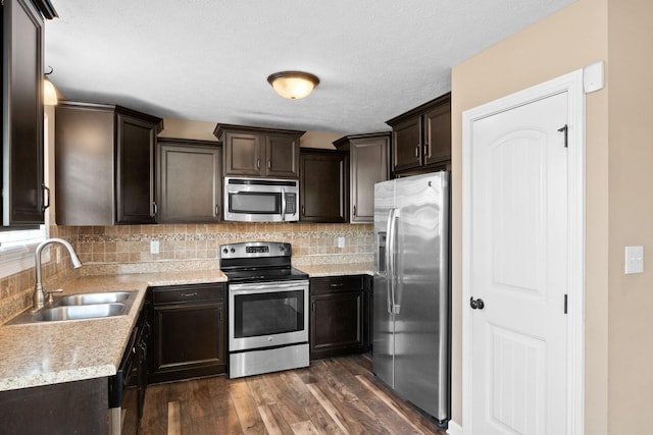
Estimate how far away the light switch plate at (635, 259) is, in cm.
163.5
